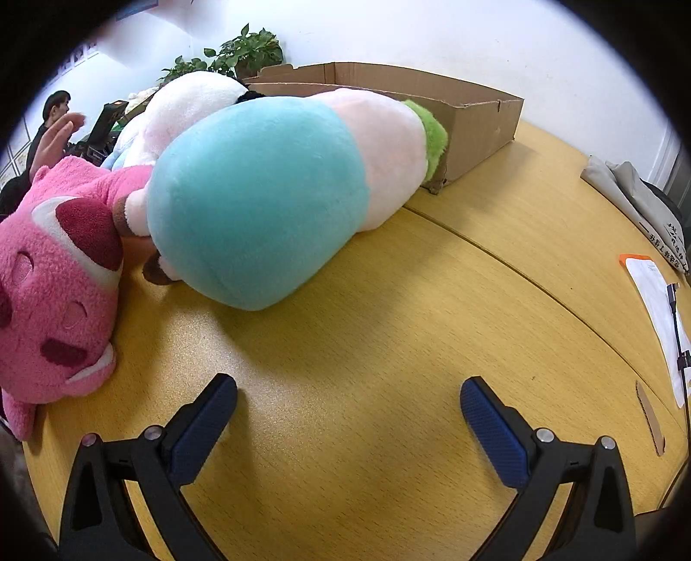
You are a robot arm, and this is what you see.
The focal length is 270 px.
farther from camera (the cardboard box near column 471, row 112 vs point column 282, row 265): cardboard box near column 471, row 112
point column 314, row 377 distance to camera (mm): 119
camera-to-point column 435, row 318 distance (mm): 138
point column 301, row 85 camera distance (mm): 207
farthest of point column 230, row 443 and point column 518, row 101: point column 518, row 101
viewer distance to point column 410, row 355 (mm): 125
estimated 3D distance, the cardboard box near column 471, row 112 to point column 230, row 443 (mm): 278
